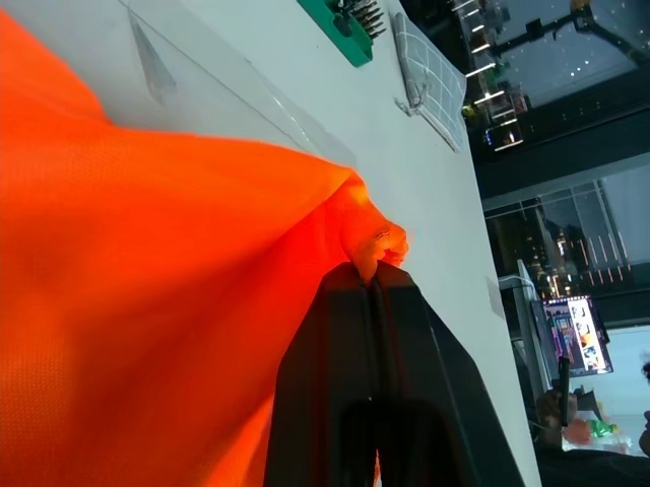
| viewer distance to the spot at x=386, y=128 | 37 cm. |
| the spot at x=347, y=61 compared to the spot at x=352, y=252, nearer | The spot at x=352, y=252. |
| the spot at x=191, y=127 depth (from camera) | 15 cm. |
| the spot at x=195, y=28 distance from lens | 18 cm. |
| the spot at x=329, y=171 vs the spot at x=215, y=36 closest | The spot at x=329, y=171. |
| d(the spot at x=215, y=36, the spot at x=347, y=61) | 16 cm. |
